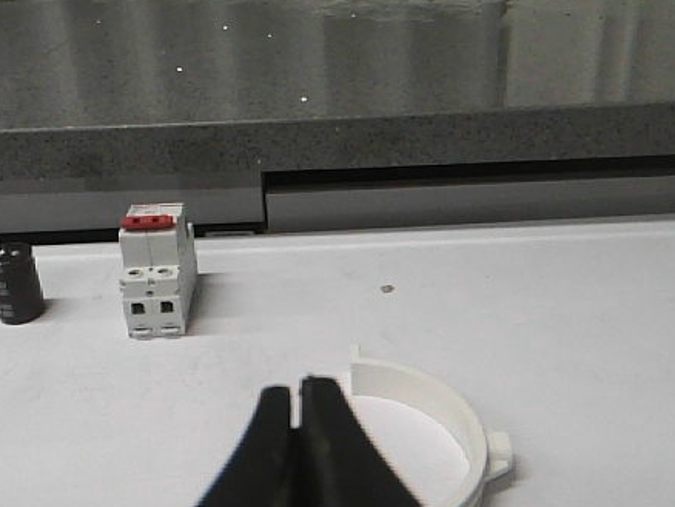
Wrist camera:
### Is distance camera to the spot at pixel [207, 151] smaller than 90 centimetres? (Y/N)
Y

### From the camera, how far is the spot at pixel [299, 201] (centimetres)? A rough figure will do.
59 centimetres

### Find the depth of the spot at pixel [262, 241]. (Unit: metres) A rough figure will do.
0.59 metres

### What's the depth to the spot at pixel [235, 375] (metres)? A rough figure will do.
0.44 metres

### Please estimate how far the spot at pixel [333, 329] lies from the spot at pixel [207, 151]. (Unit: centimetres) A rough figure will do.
17 centimetres

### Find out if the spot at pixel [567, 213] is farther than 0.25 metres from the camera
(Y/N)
Y

